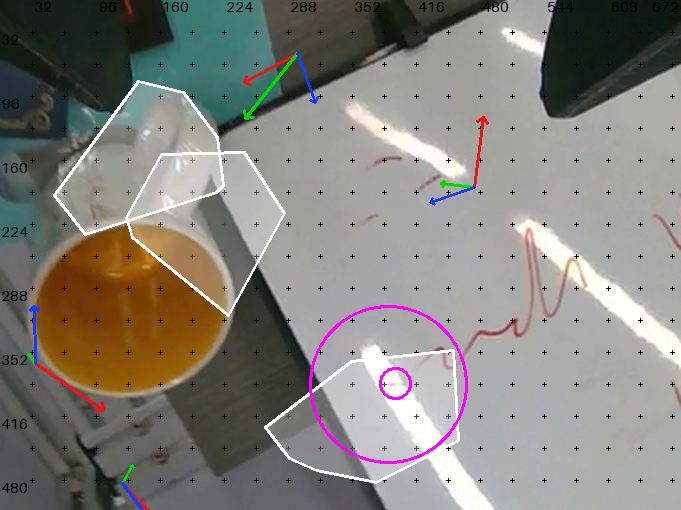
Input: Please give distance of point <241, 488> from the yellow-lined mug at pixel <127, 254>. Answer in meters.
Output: Around 0.188m, point to point.
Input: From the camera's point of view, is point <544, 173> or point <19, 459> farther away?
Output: Point <19, 459> is deeper.
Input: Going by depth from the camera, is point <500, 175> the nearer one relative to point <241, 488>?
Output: Yes.
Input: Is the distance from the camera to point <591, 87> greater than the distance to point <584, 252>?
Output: No.
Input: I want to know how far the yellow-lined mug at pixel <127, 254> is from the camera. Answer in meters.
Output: Its depth is about 0.412m.
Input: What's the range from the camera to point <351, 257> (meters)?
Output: The depth is 0.375m.
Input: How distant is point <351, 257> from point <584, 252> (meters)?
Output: It comes to 0.125m.
